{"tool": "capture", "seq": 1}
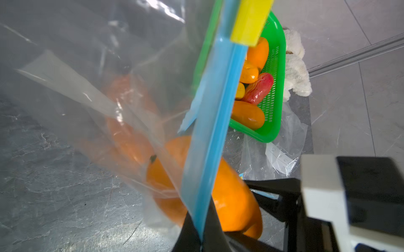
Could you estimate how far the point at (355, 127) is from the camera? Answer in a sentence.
The distance between the camera and the point at (355, 127) comes out to 0.616 m.
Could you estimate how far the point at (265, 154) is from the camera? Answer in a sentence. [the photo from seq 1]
The camera sees the point at (265, 154) at a depth of 0.419 m.
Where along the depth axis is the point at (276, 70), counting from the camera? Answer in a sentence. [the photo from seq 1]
In camera coordinates, the point at (276, 70) has a depth of 0.432 m.
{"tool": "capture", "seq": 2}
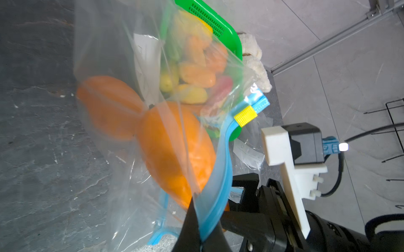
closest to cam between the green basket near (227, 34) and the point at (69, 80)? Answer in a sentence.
For the green basket near (227, 34) versus the point at (69, 80), closer to the camera is the point at (69, 80).
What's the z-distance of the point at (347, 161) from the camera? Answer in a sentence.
The image puts the point at (347, 161) at a depth of 0.585 m.
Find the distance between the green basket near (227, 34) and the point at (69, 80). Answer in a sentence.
From the green basket near (227, 34) to the point at (69, 80) it is 0.448 m.
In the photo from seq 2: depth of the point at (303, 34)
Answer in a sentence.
The estimated depth of the point at (303, 34) from the camera is 0.612 m.
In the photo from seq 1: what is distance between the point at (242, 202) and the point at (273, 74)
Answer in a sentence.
The real-world distance between the point at (242, 202) and the point at (273, 74) is approximately 0.413 m.
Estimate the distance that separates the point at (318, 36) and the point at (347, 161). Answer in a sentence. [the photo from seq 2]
From the point at (318, 36) to the point at (347, 161) it is 0.519 m.
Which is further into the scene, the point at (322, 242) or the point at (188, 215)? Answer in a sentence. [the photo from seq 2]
Of the point at (322, 242) and the point at (188, 215), the more distant from the viewpoint is the point at (322, 242).
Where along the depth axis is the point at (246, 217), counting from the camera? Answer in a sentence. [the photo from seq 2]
The point at (246, 217) is at a depth of 0.135 m.
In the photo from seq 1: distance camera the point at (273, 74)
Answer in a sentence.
The point at (273, 74) sits 0.438 m from the camera.
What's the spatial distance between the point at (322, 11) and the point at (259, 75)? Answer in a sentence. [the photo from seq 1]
The distance from the point at (322, 11) to the point at (259, 75) is 0.314 m.
